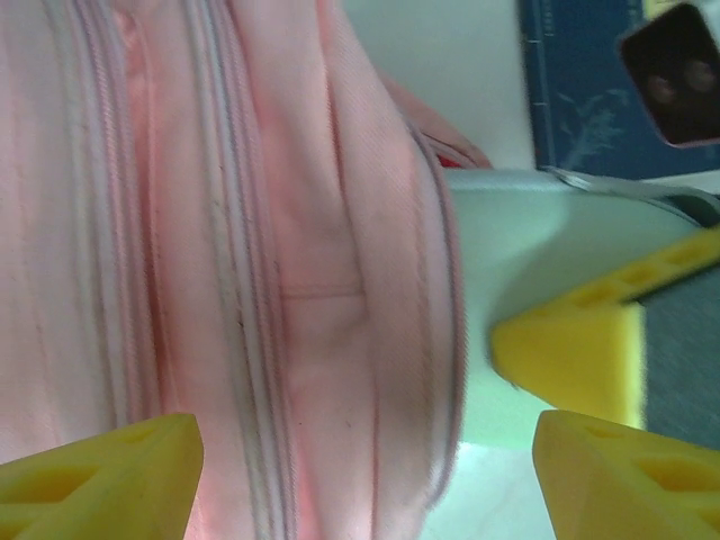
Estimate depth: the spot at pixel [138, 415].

about 0.100 m

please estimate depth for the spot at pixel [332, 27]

about 0.097 m

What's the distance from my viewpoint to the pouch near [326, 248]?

about 0.100 m

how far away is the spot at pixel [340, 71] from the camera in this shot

about 0.096 m

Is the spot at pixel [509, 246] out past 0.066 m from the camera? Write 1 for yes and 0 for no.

1

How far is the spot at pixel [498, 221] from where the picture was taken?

about 0.120 m

